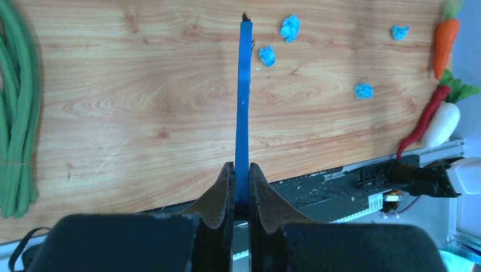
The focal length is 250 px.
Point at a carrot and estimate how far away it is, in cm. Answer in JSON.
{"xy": [448, 28], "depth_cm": 58.2}
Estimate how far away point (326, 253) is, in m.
0.031
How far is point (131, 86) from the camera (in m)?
0.359
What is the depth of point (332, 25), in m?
0.488
